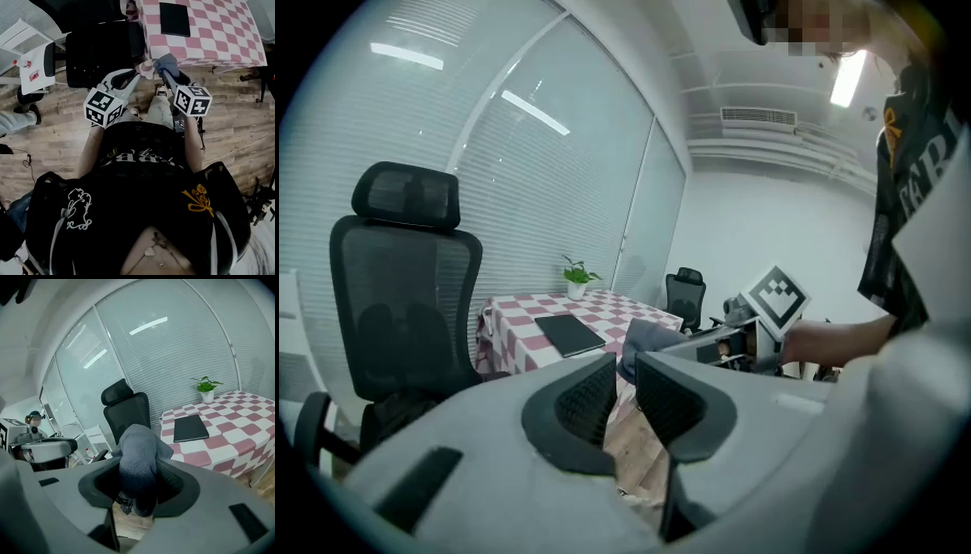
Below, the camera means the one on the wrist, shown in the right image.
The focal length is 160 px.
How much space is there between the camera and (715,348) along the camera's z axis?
153mm

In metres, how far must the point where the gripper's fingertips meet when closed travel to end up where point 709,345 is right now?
0.10

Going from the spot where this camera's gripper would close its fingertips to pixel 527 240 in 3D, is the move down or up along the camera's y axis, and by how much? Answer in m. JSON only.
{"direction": "up", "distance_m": 0.215}

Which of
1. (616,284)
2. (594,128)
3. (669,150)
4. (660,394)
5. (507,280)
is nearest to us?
(660,394)

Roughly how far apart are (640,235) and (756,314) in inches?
54.86

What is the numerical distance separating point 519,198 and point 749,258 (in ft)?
7.78

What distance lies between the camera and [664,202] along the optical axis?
67.55 inches

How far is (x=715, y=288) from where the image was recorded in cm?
193.8

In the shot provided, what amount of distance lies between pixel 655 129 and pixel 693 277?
163.0cm

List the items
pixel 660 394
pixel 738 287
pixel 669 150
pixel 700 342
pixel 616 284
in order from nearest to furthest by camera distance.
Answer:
pixel 660 394
pixel 700 342
pixel 616 284
pixel 669 150
pixel 738 287

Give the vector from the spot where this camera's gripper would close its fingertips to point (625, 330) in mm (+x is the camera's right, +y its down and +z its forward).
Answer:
(-7, 163, 508)

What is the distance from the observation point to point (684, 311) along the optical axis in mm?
1781

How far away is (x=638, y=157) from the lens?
115.2 cm

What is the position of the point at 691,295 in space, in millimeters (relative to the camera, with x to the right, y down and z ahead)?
(790, 244, 1831)

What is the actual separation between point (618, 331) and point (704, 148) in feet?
8.57

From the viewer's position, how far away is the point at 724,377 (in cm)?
6.6

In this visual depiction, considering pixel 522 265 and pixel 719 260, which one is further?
pixel 719 260

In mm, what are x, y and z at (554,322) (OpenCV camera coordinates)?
(-237, 162, 515)

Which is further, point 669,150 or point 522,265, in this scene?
point 669,150

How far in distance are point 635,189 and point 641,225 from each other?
12.91 inches

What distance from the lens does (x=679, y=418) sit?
0.06 metres

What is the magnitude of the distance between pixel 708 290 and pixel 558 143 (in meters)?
2.12

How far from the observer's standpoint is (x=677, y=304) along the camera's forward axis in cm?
180.9

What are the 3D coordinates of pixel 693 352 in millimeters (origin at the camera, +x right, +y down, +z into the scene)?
(74, 83, 158)

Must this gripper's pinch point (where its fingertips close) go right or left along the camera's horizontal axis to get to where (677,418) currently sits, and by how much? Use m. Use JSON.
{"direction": "right", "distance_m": 0.019}

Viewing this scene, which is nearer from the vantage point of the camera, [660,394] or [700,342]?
[660,394]

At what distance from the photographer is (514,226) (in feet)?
2.03
